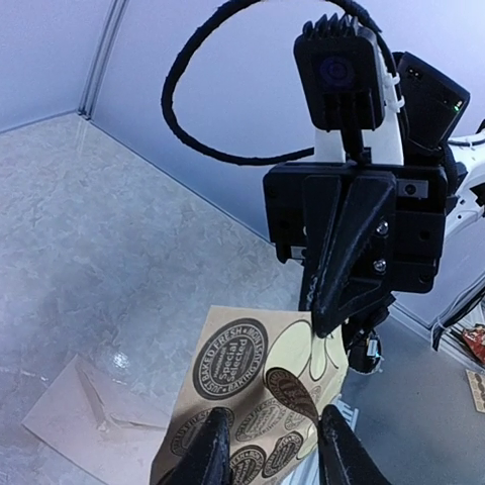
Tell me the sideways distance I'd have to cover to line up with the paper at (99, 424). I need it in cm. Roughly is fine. left 18 cm
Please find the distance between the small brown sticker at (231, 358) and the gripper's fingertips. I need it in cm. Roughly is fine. 2 cm
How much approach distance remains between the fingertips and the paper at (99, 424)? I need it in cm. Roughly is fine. 14 cm
